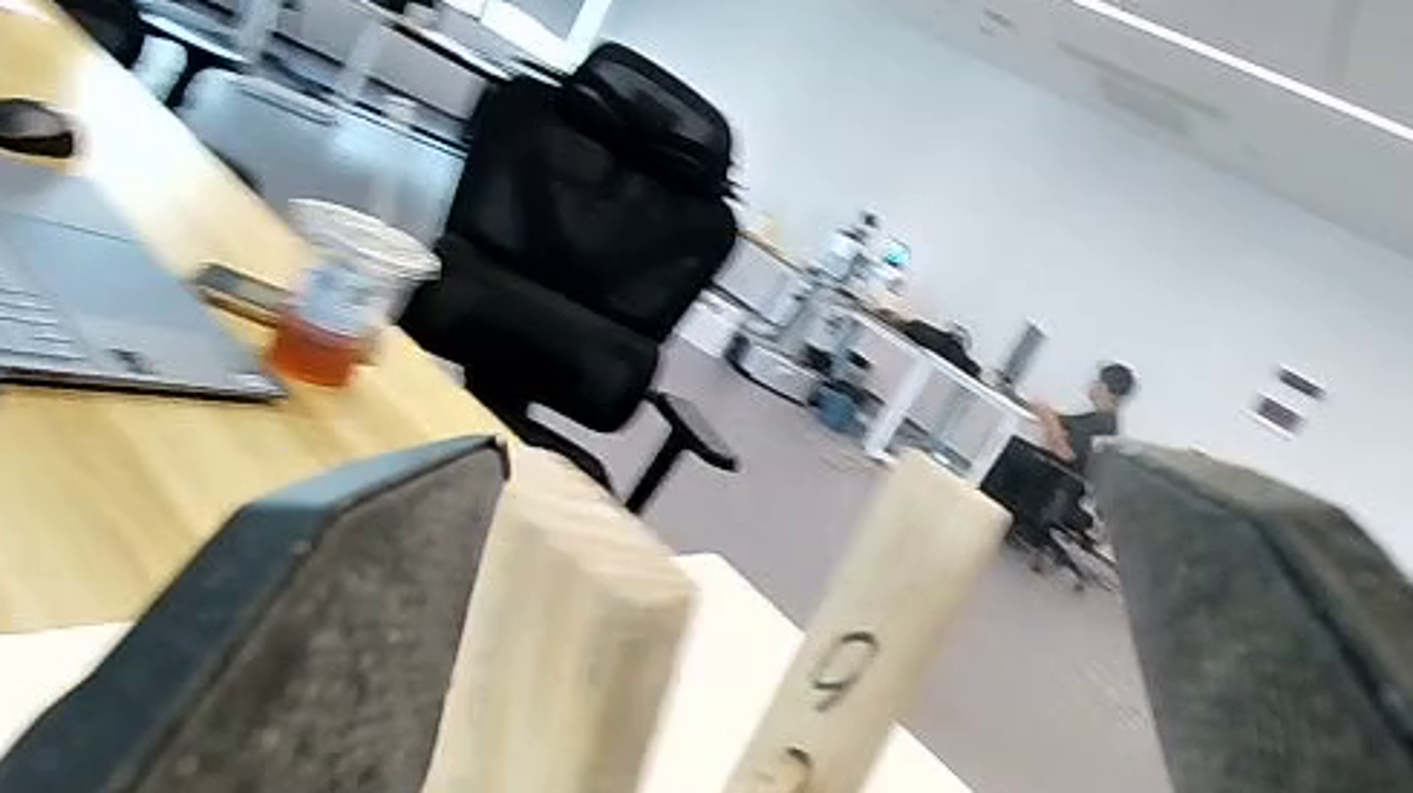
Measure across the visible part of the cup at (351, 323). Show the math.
Physical span ≈ 13.5 cm
Edge pixels: (343, 385), (366, 213)
Span in the image = √((366 − 343)² + (385 − 213)²) = 174 px
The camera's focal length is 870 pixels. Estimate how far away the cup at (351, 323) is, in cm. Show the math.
Depth = focal length × physical span ÷ span in the image = 870 × 13.5 ÷ 174 = 67.5 cm
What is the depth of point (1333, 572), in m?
0.062
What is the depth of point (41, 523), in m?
0.403
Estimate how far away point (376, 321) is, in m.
0.662
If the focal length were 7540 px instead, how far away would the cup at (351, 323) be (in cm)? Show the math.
Depth = focal length × physical span ÷ span in the image = 7540 × 13.5 ÷ 174 = 585.0 cm
